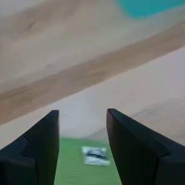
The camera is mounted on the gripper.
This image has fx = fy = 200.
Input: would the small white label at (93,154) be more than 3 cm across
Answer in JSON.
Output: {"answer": false}
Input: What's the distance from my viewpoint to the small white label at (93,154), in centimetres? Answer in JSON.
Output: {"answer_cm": 17.2}
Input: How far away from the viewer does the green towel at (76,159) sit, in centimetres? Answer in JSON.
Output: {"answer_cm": 17.1}
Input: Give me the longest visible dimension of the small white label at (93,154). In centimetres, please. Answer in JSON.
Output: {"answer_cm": 2.1}
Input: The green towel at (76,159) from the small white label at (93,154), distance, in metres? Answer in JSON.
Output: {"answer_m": 0.016}
